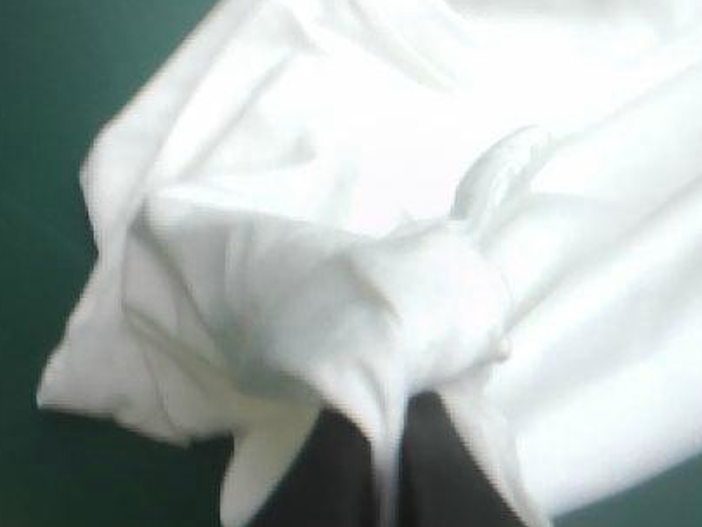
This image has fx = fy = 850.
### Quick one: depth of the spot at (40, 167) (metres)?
about 0.289 metres

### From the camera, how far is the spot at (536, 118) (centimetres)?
about 29.2 centimetres

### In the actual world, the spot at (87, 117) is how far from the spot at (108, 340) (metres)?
about 0.079 metres

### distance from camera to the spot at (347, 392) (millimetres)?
about 110 millimetres

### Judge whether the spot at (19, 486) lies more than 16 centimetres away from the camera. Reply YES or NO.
YES

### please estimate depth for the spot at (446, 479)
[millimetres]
about 91 millimetres

